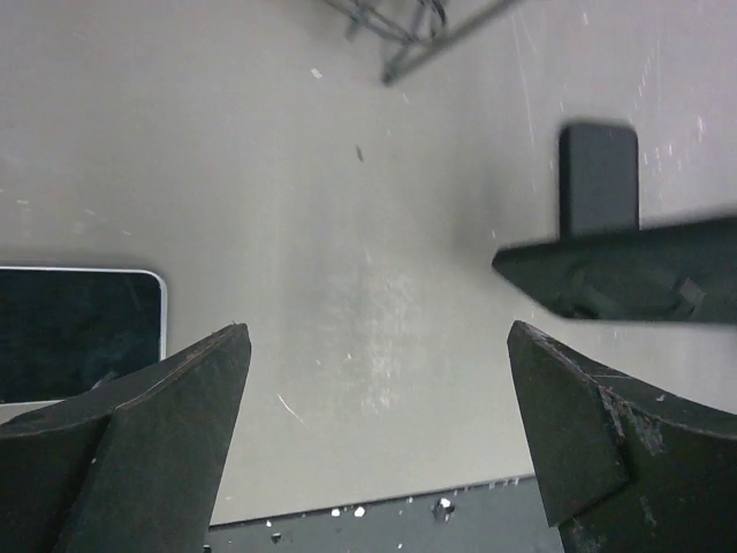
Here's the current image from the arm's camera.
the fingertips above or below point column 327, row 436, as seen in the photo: above
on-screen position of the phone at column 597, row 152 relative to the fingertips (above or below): above
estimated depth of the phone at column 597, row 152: 36.0 cm
